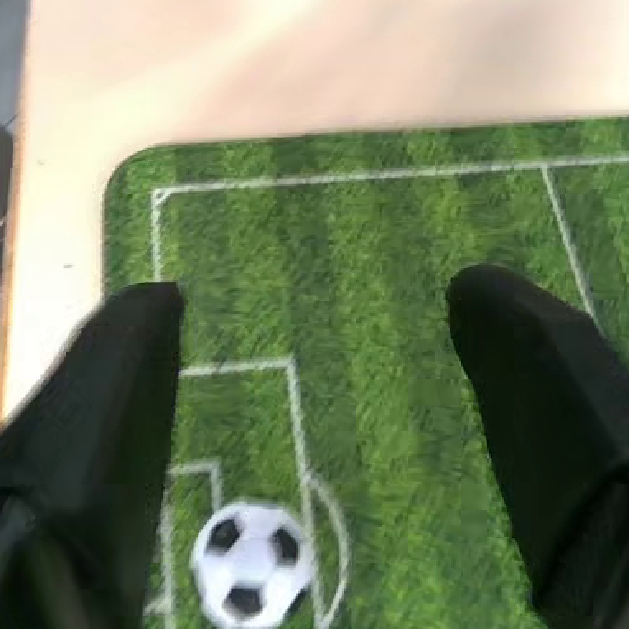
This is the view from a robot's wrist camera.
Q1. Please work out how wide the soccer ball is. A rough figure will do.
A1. 3 cm

